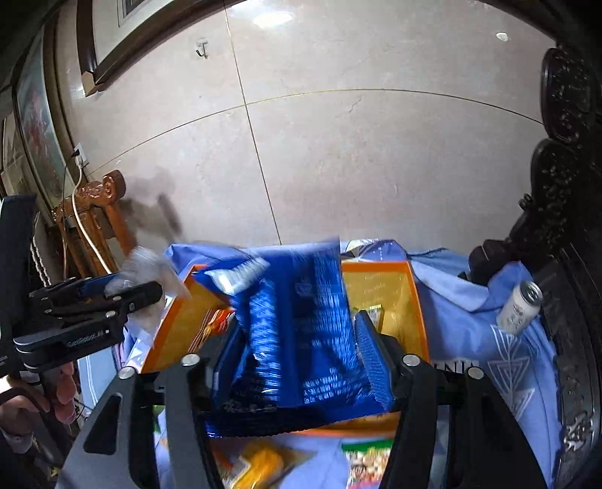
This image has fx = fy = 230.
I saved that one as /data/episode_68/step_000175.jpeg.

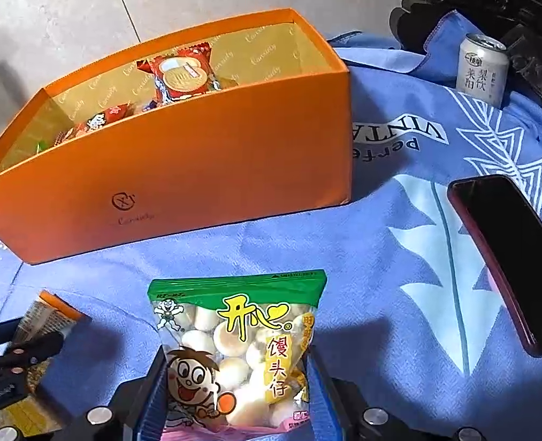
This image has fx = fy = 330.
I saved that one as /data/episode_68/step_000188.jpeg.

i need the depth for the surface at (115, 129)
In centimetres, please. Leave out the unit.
18.8
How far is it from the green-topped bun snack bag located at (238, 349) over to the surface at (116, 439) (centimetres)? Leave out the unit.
5.1
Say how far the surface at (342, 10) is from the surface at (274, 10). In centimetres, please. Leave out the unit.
16.4
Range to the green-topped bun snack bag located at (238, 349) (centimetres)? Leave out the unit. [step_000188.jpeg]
10.2
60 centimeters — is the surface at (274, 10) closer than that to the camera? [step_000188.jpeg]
yep
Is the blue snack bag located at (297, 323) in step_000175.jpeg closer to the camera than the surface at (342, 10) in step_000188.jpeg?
yep
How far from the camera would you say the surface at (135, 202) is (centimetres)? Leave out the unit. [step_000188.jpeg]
23.9
